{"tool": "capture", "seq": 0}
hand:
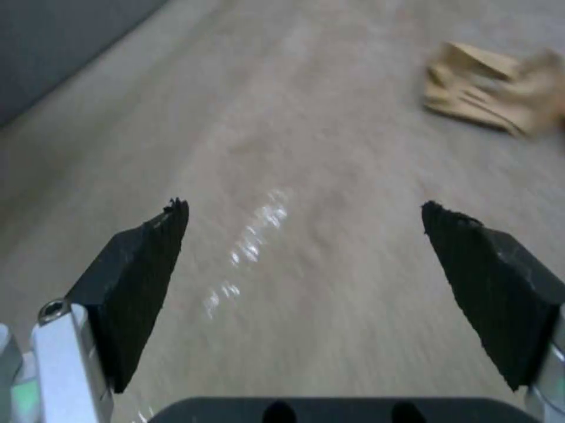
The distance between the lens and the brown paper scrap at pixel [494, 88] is 14.2 in.
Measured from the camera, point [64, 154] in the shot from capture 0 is 17.6 in away.
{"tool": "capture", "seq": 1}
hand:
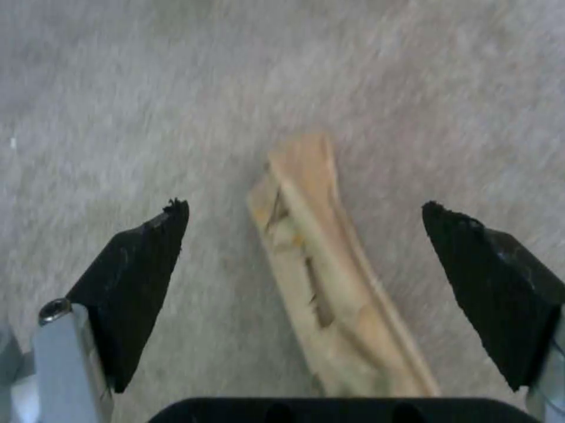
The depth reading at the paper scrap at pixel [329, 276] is 6.4 in.
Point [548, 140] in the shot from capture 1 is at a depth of 9.2 in.
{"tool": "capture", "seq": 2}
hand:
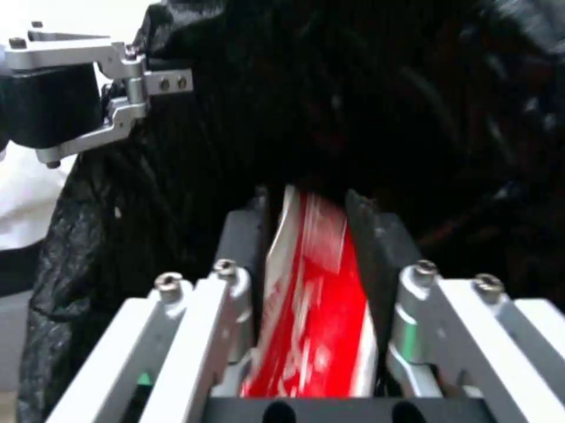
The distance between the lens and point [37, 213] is 17.8 in.
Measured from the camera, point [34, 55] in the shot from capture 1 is 10.8 in away.
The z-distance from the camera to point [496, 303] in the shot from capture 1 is 3.3 in.
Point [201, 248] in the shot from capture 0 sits 13.5 in from the camera.
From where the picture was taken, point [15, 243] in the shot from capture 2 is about 18.1 in away.
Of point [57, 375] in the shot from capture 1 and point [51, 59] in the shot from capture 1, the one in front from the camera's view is point [57, 375] in the shot from capture 1.
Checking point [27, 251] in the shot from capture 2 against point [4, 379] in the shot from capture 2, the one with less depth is point [27, 251] in the shot from capture 2.
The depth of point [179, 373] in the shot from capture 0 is 11.1 in.
